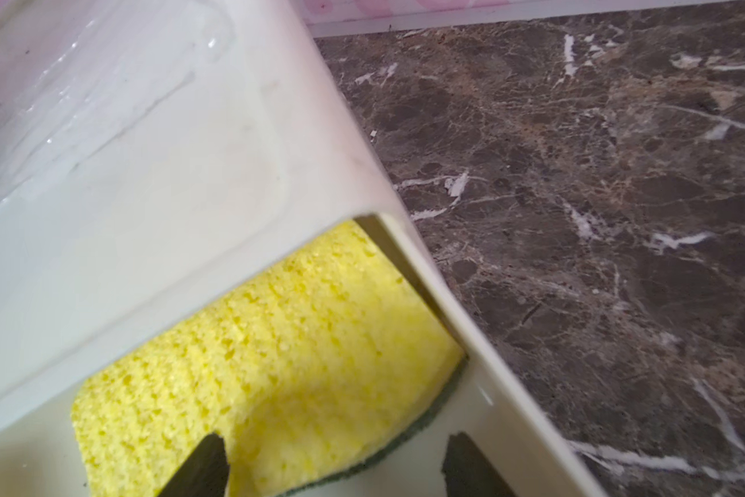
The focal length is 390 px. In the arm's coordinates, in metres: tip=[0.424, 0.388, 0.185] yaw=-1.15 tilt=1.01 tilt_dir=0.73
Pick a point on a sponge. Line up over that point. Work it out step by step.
Sponge: at (262, 360)
Spot straight below the gripper: (457, 453)
Error right in the picture ≈ -0.021 m
Error up in the picture ≈ 0.021 m
Picture right, in the arm's axes = (cos(yaw), sin(yaw)) = (cos(-1.15), sin(-1.15)) = (0.408, -0.913)
Picture up, in the arm's axes = (-sin(yaw), cos(yaw)) = (0.913, 0.408)
Move = error right * picture right + error up * picture up = -0.021 * (0.408, -0.913) + 0.021 * (0.913, 0.408) = (0.011, 0.028) m
Goal = tip + move = (0.424, 0.388) + (0.011, 0.028) = (0.435, 0.416) m
Length of the move = sqrt(0.011^2 + 0.028^2) = 0.030 m
Lined up before the move (within 0.02 m)? 0.030 >= 0.02, so no
